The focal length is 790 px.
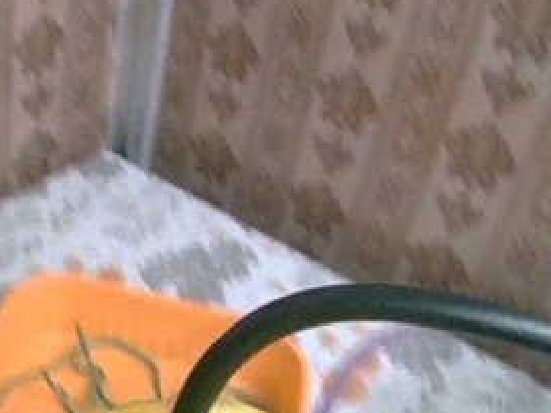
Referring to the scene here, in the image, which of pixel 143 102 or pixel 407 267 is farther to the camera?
pixel 143 102

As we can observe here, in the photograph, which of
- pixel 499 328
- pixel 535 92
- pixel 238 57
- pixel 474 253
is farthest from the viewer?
pixel 238 57

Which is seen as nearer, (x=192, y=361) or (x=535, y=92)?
(x=192, y=361)

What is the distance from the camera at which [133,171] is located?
91.7 centimetres

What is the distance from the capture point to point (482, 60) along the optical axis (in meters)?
0.729

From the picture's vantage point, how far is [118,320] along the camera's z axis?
0.660 metres

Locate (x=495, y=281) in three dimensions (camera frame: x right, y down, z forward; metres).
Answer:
(0.211, 0.072, 0.814)

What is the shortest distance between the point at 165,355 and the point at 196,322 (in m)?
0.045

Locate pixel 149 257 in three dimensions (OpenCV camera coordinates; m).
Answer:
(-0.128, 0.051, 0.795)

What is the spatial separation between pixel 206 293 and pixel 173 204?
14.6 centimetres

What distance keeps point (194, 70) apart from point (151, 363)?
1.220 ft

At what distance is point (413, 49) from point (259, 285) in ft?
0.888

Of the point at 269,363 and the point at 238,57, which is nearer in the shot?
the point at 269,363

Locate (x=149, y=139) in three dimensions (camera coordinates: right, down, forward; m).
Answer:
(-0.158, -0.084, 0.977)

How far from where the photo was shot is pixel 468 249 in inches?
32.07

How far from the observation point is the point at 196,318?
0.652m

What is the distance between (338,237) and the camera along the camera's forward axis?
0.891 meters

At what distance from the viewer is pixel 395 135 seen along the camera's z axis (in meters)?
0.805

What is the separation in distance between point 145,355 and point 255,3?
0.383 metres

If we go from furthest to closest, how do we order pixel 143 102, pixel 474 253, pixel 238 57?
pixel 143 102, pixel 238 57, pixel 474 253

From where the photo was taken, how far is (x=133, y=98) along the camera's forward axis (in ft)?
3.088

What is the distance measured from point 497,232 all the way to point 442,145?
0.321ft

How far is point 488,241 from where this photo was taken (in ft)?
2.625
